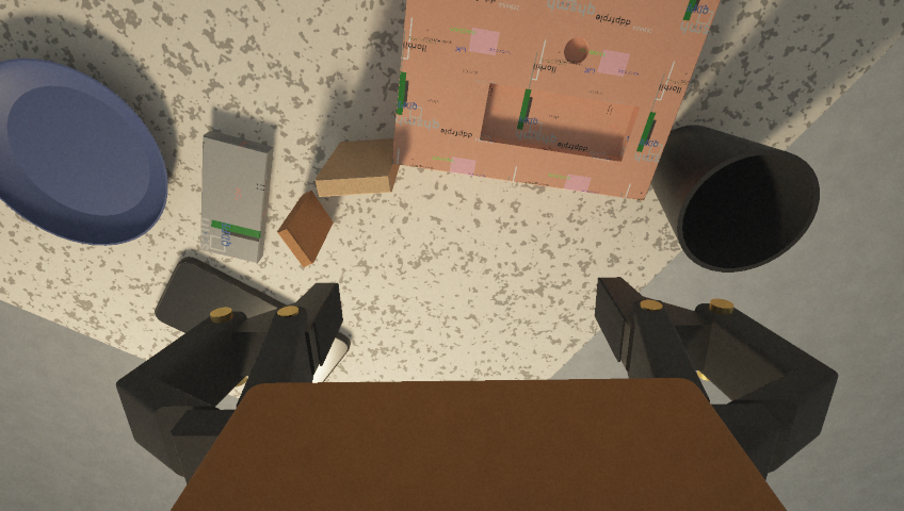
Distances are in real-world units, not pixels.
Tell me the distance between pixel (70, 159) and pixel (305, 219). 17.9 centimetres.
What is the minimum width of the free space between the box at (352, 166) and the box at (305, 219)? 3.7 centimetres.
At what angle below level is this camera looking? 60 degrees.
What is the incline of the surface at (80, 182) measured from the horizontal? 0 degrees.
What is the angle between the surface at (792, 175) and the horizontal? 83 degrees.
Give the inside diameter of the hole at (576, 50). 1.3 centimetres.
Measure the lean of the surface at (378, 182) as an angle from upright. 89 degrees.
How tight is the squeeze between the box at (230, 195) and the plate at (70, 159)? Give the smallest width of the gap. 2.2 centimetres.
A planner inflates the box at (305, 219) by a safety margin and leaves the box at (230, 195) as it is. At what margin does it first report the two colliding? 2.4 centimetres.
